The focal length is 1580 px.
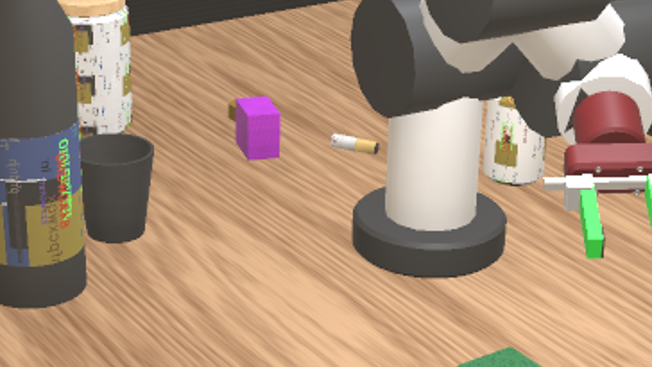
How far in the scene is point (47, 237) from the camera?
133.2 cm

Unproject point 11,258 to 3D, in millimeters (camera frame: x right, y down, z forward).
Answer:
(-260, 63, 1335)

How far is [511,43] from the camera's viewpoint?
4.502 feet

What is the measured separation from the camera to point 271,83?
186.0cm

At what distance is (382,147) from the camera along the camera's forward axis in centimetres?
169.3

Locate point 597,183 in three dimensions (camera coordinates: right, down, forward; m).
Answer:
(0.218, 0.000, 1.263)

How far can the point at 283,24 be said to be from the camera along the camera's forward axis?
2.057 metres

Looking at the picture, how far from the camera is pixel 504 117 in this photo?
1578 millimetres

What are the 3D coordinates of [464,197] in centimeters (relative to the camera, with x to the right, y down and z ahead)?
(12.6, 1.3, 142.8)

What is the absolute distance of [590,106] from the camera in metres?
1.306

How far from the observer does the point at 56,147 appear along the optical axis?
1307 millimetres

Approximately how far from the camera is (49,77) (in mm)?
1280
